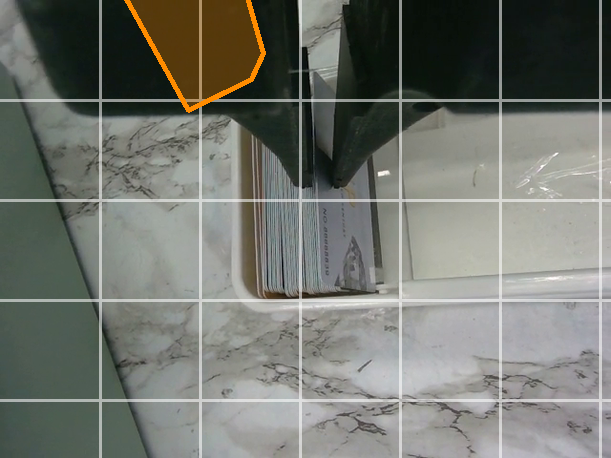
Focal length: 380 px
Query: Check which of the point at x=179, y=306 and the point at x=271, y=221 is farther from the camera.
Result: the point at x=179, y=306
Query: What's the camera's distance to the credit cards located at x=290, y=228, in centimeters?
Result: 15.0 cm
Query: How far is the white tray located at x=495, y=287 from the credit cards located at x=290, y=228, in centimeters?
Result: 10.0 cm
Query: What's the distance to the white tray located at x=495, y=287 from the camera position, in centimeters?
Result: 17.1 cm
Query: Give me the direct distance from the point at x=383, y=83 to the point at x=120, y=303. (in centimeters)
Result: 25.3 cm
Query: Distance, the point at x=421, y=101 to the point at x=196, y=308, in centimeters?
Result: 19.7 cm
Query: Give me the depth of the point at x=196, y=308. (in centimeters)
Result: 23.0 cm
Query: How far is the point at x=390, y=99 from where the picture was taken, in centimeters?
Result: 6.9 cm
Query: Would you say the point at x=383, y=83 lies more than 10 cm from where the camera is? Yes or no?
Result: no
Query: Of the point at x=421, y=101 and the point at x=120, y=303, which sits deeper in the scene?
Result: the point at x=120, y=303
